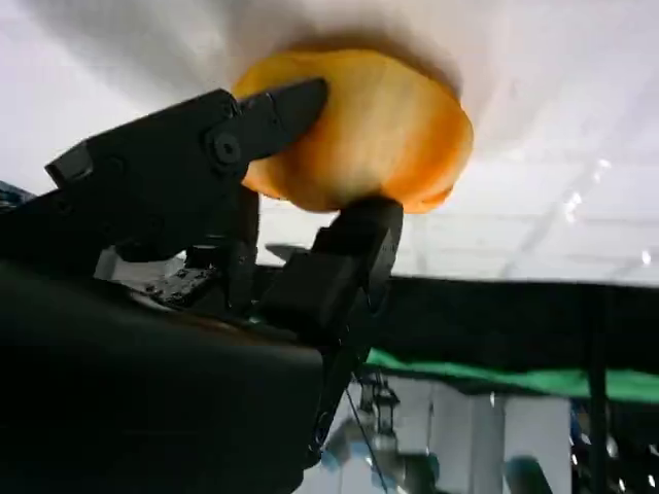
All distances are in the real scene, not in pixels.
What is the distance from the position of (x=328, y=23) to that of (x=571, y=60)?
3.21 inches

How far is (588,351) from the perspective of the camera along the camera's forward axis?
66.2cm

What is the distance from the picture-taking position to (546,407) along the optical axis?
1.30 meters

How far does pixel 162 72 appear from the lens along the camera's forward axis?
16.7cm

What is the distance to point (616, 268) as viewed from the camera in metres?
0.35

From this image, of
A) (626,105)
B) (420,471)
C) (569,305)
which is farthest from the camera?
(420,471)

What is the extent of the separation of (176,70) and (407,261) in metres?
0.31

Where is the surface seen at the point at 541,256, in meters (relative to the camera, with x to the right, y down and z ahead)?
(0.183, 0.005, 0.349)

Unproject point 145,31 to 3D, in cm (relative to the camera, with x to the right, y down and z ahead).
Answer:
(-6.7, -8.0, 14.5)

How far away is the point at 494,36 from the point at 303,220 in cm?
22.5

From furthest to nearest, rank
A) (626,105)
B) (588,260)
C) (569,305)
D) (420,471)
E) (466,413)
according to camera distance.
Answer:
1. (466,413)
2. (420,471)
3. (569,305)
4. (588,260)
5. (626,105)

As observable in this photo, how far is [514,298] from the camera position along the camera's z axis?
2.344 ft

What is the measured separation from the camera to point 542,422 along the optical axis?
1.30 metres

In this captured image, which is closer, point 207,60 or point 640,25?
point 640,25

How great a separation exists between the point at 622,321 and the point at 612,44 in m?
0.69

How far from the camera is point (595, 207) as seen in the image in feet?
0.79

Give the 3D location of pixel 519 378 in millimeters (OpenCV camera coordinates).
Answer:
(347, 234, 733)

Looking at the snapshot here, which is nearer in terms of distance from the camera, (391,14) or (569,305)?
(391,14)

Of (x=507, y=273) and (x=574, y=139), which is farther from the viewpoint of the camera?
(x=507, y=273)

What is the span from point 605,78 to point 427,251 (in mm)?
242

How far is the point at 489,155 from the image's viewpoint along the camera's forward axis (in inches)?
7.80

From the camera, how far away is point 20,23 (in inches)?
5.91

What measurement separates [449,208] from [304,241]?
162 mm
